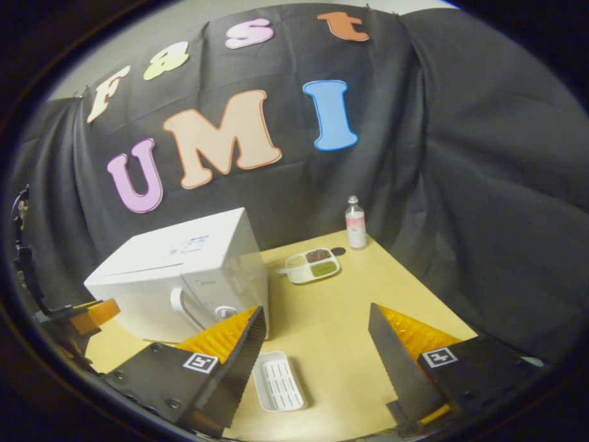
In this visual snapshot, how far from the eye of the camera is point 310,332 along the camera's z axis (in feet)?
1.262

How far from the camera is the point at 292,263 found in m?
0.662

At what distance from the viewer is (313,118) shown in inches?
24.34

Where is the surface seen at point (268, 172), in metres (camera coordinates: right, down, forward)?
(-0.092, -0.187, 0.682)

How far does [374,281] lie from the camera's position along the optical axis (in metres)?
0.487

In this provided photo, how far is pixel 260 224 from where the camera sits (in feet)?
2.478

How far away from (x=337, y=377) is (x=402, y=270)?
364 millimetres

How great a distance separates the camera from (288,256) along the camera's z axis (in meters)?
0.729

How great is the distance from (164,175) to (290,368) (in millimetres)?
772

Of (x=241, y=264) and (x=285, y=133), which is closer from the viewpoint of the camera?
(x=241, y=264)

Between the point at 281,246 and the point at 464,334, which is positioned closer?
the point at 464,334

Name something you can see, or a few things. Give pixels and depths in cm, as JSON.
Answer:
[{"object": "food", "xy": [313, 264], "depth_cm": 62.8}]

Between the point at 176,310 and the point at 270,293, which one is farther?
the point at 270,293

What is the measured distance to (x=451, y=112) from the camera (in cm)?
47.7

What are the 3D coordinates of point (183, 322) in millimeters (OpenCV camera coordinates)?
(-240, 236, 328)

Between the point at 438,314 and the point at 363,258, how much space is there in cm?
31.8

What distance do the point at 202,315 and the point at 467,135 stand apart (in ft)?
3.134

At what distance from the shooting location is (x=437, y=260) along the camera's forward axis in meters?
0.772
